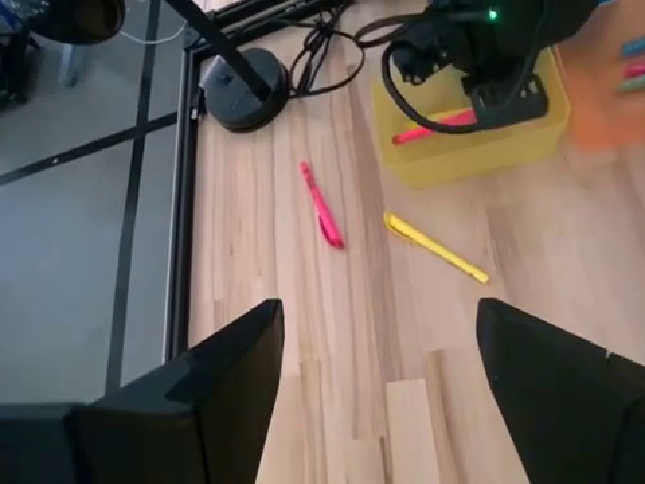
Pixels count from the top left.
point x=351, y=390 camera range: 45.5 cm.
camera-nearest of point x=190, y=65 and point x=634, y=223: Point x=634, y=223.
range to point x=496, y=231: 44.6 cm.
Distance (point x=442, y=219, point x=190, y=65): 49.6 cm.
